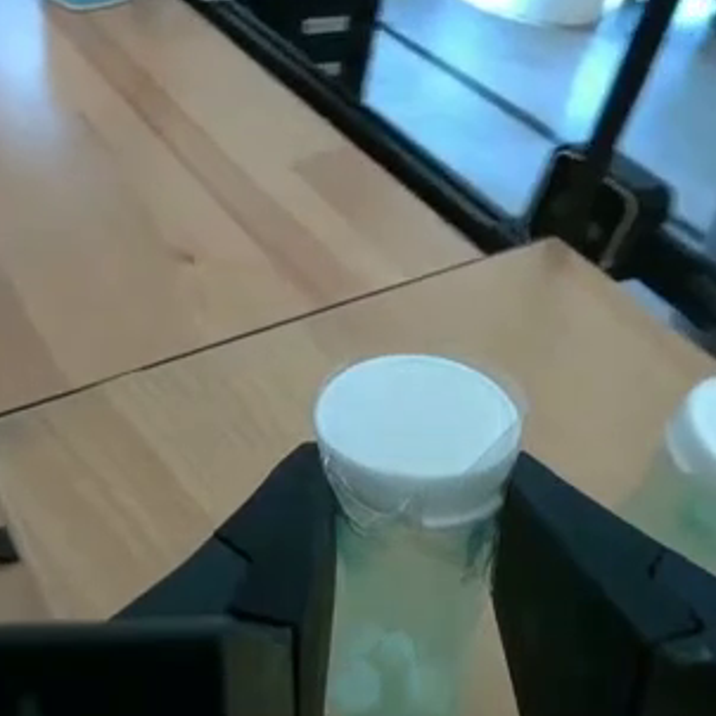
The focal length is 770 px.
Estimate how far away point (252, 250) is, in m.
0.313
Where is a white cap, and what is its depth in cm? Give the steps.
Pixel: (418, 418)
Opposite edges: (316, 413), (512, 460)
Span in the image = √((512 − 316)² + (460 − 413)²) = 202 px
Real span ≈ 2.5 cm
Depth = focal length × real span ÷ span in the image = 770 × 2.5 ÷ 202 = 9.5 cm
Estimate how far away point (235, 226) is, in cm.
32.4
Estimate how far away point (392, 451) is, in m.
0.092
